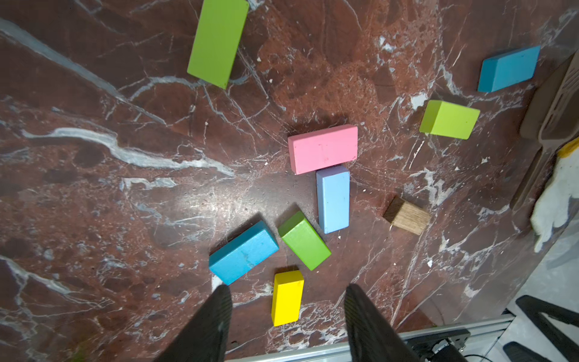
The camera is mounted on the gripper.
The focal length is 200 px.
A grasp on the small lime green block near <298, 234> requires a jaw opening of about 3 cm.
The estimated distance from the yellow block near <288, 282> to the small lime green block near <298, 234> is 6 cm.
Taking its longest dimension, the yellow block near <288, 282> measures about 6 cm.
